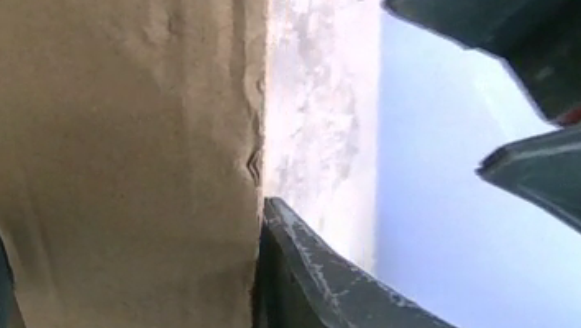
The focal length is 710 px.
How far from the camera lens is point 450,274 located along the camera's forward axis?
0.721 metres

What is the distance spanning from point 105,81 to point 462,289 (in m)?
0.668

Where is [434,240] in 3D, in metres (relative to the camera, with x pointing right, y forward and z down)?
(0.133, 0.719, 0.071)

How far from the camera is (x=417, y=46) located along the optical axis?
0.676 m

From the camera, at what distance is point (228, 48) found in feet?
0.280

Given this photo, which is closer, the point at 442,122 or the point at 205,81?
the point at 205,81

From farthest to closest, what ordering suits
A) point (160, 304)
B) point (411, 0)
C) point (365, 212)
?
1. point (365, 212)
2. point (411, 0)
3. point (160, 304)

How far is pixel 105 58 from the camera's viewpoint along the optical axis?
0.287 ft

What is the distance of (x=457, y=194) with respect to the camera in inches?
27.58

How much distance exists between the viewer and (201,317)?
125 mm

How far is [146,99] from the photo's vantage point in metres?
0.091

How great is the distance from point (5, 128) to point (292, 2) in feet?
1.089

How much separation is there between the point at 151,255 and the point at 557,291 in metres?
0.638

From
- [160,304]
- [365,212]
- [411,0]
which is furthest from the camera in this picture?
[365,212]

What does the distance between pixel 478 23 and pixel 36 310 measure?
8.80 inches

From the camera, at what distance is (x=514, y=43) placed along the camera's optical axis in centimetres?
31.6

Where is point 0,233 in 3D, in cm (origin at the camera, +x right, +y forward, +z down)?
(-5.2, 12.3, 1.3)

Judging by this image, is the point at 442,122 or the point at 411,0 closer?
the point at 411,0

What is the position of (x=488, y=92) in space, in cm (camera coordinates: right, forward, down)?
(17.4, 66.7, -6.6)

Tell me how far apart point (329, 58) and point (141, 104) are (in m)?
0.417

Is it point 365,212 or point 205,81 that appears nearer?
point 205,81

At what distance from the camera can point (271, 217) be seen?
13.7cm

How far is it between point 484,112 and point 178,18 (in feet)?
2.034
